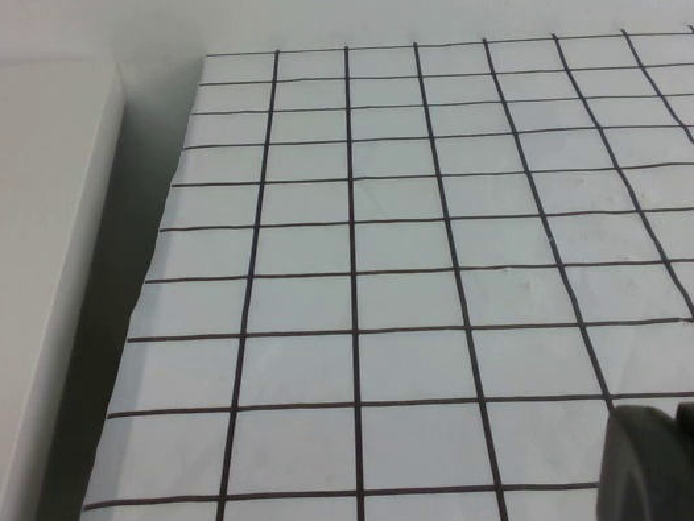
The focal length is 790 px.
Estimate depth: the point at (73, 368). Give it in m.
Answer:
0.44 meters.
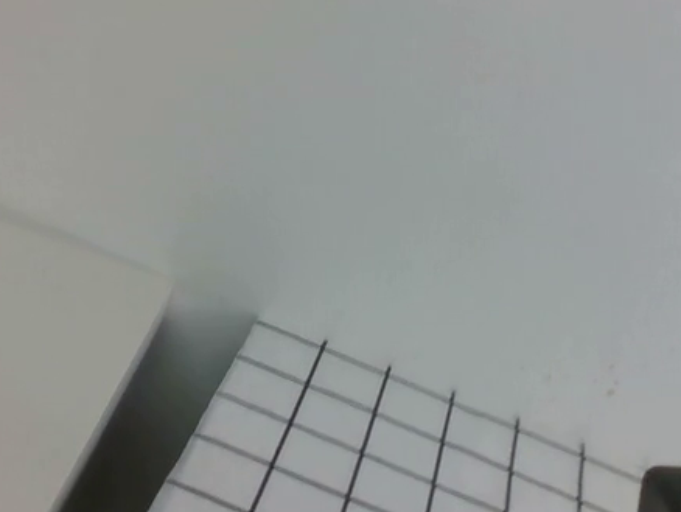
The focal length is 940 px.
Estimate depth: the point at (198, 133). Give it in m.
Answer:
0.60 meters.
